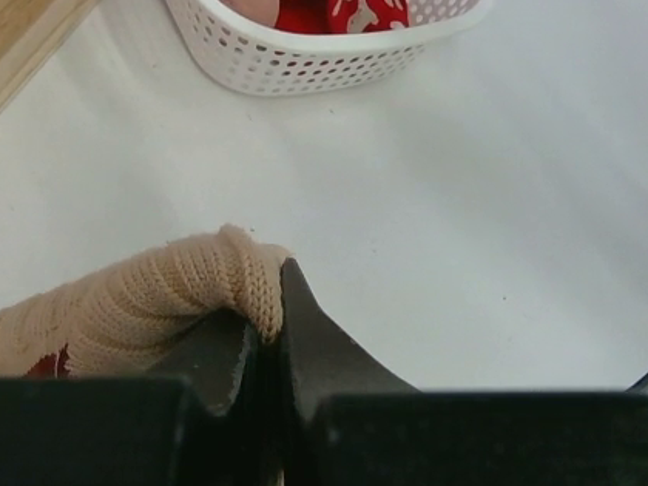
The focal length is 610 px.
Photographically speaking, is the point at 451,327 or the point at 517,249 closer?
the point at 451,327

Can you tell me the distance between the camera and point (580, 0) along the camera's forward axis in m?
0.617

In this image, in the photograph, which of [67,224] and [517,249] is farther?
[517,249]

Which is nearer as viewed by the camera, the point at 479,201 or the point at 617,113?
the point at 479,201

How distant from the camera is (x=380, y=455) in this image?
3.3 centimetres

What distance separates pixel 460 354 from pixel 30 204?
278mm

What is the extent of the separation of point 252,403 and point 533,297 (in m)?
0.395

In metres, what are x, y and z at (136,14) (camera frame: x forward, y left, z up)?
(0.417, 0.136, 0.165)

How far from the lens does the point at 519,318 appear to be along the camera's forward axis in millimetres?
423

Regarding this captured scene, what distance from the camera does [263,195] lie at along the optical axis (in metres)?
0.393

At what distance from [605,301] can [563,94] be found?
19.3 centimetres

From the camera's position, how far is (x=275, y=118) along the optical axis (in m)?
0.422

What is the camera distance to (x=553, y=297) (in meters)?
0.441

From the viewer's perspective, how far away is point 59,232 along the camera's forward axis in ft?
1.100

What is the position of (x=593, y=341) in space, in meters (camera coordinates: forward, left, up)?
(0.437, -0.185, -0.067)

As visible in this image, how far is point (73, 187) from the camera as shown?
13.74 inches

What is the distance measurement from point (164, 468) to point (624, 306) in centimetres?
48.4

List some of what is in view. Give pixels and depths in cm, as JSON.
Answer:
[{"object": "brown-and-cream sock", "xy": [128, 315], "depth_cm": 11.8}]
